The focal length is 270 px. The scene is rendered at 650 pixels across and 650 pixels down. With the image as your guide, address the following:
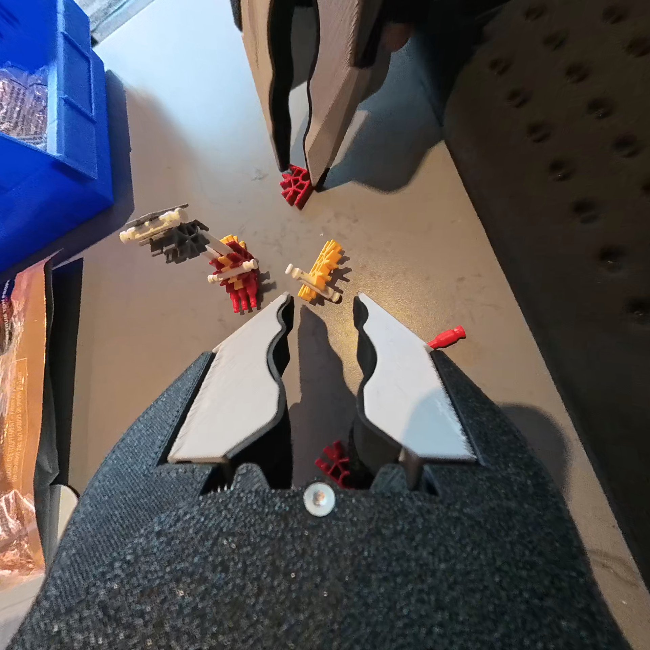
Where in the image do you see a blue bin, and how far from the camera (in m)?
(52, 141), 0.193 m

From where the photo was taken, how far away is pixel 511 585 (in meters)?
0.041

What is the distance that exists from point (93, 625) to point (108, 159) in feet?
1.075

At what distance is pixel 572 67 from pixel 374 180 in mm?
96

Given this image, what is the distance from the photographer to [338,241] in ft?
0.546

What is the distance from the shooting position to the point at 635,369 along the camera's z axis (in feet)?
0.315

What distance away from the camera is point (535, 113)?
0.124 m

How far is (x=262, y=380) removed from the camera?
0.270 feet

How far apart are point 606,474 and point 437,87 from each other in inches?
7.80

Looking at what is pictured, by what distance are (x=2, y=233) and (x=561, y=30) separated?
407 millimetres

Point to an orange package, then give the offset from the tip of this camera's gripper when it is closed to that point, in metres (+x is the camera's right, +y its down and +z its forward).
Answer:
(21, 387), offset (-0.223, 0.061, 0.049)

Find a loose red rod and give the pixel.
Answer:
[447, 336]

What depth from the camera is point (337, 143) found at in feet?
0.494

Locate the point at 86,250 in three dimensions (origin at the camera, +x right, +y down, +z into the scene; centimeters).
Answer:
(-21.3, -6.7, 24.4)

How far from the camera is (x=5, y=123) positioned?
9.06 inches

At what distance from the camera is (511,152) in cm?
12.5

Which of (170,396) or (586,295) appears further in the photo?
(586,295)

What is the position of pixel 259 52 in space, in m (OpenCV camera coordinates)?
(-0.033, -0.139, 0.139)

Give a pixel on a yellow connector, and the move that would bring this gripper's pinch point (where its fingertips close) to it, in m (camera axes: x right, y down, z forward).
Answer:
(321, 271), offset (-0.002, -0.015, 0.000)

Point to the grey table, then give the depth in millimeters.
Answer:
[404,228], 154 millimeters

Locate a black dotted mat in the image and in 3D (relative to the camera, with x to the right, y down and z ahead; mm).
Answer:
[562,176], at (101, -63, 115)

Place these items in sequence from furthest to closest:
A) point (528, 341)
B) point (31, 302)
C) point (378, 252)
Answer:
point (31, 302) > point (378, 252) > point (528, 341)
